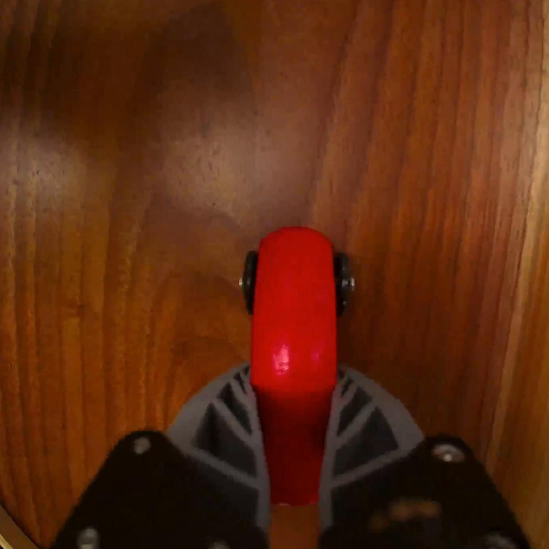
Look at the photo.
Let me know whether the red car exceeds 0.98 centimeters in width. Yes.
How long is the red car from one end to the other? Roughly 8.0 centimeters.
